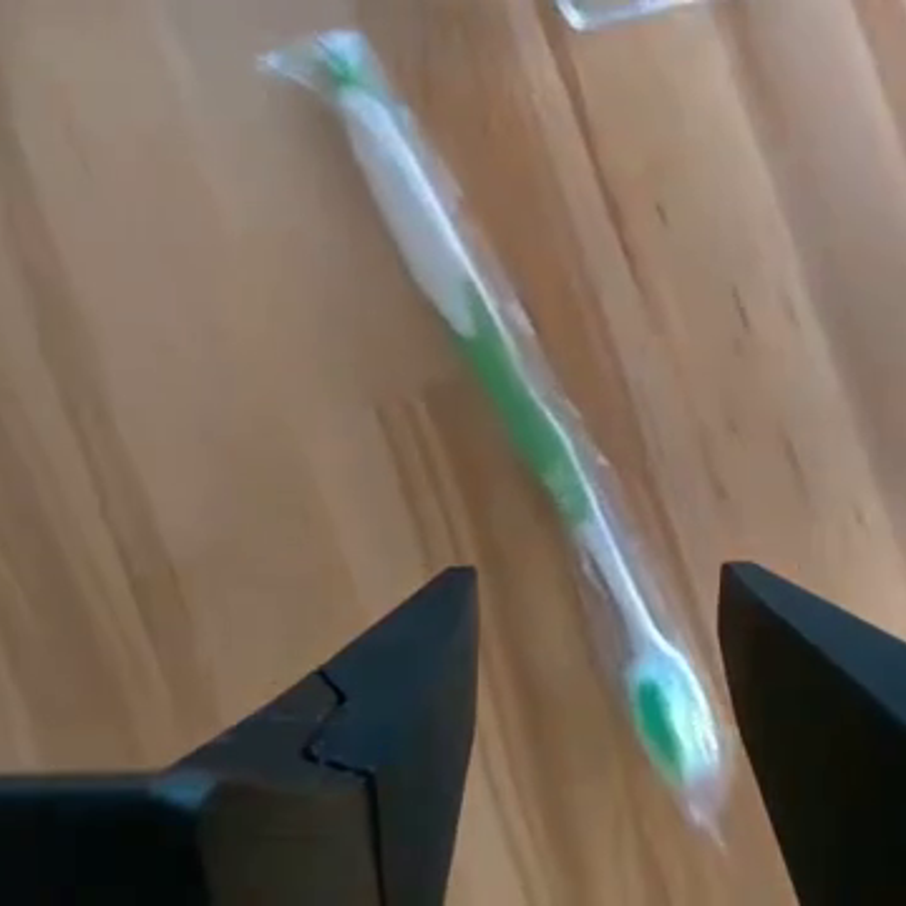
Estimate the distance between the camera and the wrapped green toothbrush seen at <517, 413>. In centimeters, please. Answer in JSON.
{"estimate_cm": 19}
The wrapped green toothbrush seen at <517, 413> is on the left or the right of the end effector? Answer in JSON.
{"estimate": "left"}
